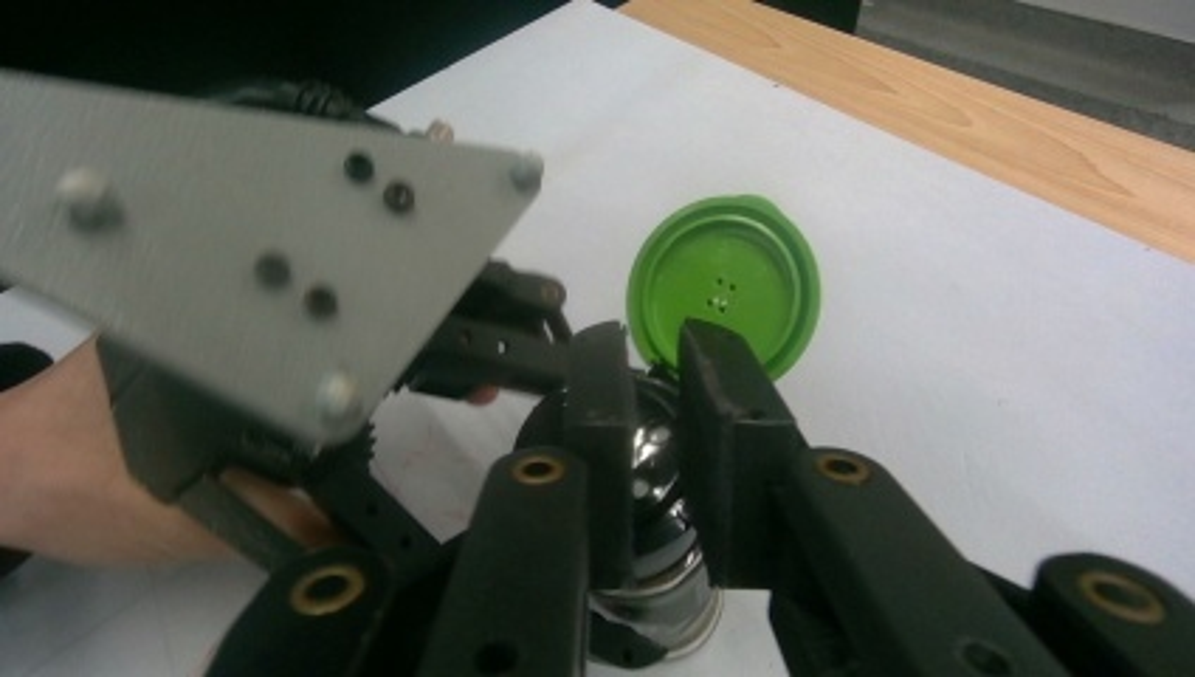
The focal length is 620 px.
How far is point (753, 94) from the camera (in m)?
0.35
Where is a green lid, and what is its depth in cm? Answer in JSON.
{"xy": [725, 283], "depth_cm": 12.8}
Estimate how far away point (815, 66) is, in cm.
39.2
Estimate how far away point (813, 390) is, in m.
0.23
